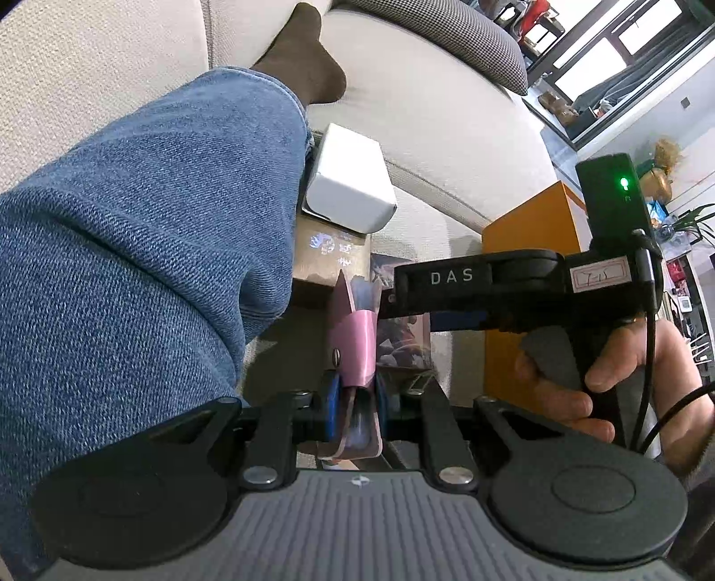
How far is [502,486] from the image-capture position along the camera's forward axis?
53 mm

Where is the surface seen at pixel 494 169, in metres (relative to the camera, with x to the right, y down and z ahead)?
(0.196, -0.198, 0.467)

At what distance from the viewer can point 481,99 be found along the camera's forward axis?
1.894 ft

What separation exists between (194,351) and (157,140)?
0.085m

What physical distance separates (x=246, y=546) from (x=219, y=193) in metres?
0.118

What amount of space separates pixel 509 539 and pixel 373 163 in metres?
0.263

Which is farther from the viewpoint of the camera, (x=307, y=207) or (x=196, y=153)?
(x=307, y=207)

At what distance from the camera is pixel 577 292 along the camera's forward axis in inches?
4.90

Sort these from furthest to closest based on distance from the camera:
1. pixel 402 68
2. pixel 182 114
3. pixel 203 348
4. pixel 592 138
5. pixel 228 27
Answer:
pixel 592 138 > pixel 402 68 > pixel 228 27 > pixel 182 114 > pixel 203 348

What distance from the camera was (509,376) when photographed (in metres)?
0.276

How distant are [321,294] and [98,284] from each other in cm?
15.5

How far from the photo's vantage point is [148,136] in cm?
10.0

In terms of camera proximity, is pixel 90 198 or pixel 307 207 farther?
pixel 307 207

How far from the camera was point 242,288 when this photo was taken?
125mm

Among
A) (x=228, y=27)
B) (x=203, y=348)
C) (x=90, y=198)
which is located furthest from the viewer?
(x=228, y=27)

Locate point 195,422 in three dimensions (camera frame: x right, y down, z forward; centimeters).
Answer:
(-4.6, 3.3, 7.7)

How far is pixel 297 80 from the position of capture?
0.284 m

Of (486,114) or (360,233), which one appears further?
(486,114)

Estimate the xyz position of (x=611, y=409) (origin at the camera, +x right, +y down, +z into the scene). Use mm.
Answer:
(124, 56, 130)

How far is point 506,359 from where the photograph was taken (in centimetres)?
28.7

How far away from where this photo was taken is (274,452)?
0.219 ft

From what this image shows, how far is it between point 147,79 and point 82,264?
0.167 m

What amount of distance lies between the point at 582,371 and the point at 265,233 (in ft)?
0.553
